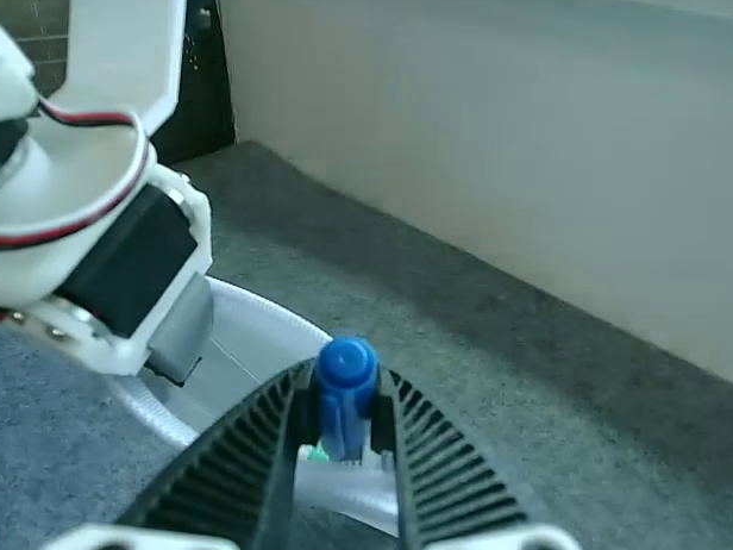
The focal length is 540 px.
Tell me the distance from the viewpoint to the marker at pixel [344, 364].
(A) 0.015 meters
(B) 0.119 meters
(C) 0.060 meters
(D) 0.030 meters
B
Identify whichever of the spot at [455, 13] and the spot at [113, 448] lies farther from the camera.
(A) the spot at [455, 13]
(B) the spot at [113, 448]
A
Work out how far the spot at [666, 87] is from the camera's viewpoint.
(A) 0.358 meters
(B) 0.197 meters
A
